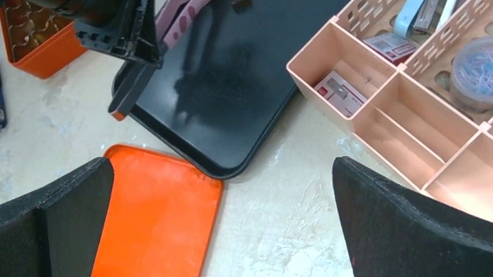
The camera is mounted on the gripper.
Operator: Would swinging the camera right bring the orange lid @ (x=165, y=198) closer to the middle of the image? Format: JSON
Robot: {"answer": "no"}
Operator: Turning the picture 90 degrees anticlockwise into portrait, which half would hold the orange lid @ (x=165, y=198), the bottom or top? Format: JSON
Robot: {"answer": "bottom"}
